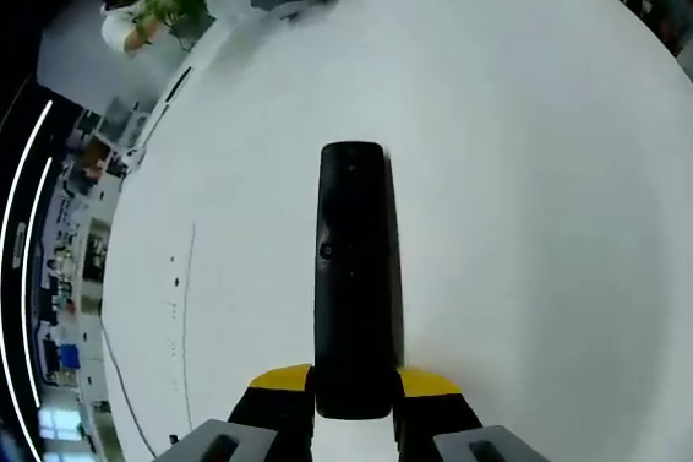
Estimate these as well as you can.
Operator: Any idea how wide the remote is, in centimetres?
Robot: 3.6 centimeters.
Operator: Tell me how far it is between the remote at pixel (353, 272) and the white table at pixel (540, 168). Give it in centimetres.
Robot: 12.0 centimeters.
